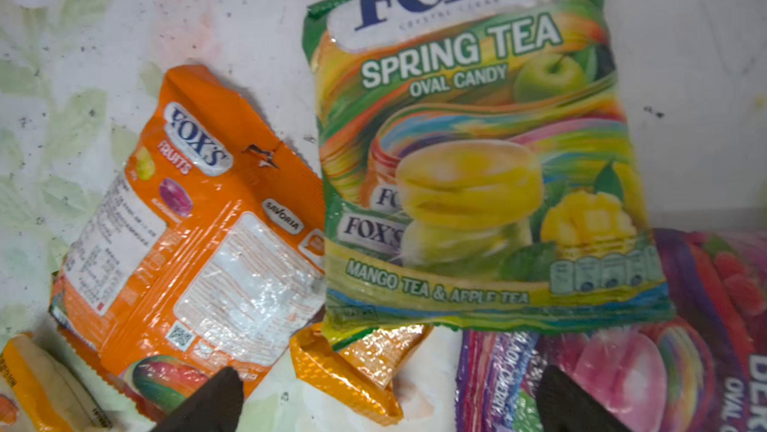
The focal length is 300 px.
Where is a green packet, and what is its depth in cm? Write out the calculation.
Location: (487, 227)
Opposite edges: (319, 142), (626, 121)
Size in the image = √((626 − 319)² + (142 − 121)²) = 308 px
True size ≈ 11.5 cm
Depth = focal length × true size / size in the image = 300 × 11.5 / 308 = 11.2 cm
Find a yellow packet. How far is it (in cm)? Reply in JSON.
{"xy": [47, 424], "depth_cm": 18.4}
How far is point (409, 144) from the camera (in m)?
0.116
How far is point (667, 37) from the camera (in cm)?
12.8
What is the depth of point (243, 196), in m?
0.140
